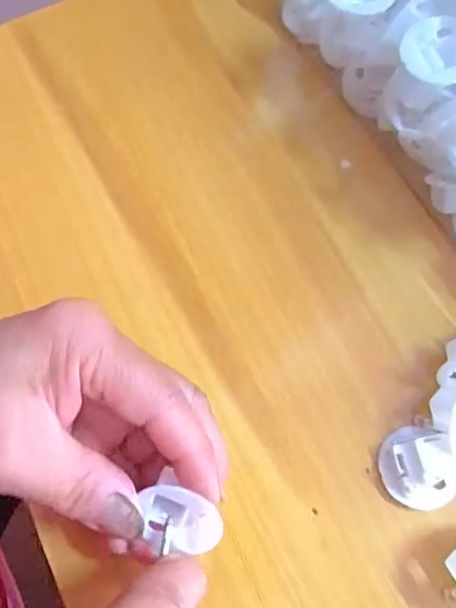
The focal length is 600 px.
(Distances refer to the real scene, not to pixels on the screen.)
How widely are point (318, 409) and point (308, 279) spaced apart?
2.34 inches

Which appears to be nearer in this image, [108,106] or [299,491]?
[299,491]

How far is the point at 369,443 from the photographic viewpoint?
0.260m

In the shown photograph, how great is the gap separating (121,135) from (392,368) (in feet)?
0.573

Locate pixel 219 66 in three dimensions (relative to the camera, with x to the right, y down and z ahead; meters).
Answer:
(-0.005, -0.129, 0.324)

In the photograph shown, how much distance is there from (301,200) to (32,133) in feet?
0.458

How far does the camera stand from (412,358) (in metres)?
0.269

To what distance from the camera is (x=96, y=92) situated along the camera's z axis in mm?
311

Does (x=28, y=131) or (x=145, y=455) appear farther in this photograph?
(x=28, y=131)

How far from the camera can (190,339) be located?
0.274 meters

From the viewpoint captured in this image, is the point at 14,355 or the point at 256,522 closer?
the point at 14,355

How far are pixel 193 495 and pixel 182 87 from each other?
0.210 meters

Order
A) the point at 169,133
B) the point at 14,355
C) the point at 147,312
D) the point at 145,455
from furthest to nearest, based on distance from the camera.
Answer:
the point at 169,133
the point at 147,312
the point at 145,455
the point at 14,355

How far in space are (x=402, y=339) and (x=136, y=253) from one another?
12.9cm

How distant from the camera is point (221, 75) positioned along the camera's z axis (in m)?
0.322

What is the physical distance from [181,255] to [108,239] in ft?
0.118

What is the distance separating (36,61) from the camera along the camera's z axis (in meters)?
0.318

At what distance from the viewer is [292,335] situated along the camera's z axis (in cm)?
27.3

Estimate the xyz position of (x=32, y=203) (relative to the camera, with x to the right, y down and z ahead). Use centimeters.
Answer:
(-9.4, -4.9, 28.8)

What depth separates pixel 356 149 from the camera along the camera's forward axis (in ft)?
0.995

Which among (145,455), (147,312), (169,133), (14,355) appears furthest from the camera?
(169,133)

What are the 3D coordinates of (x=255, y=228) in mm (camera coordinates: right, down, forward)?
(13, -36, 288)

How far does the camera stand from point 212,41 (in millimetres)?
326
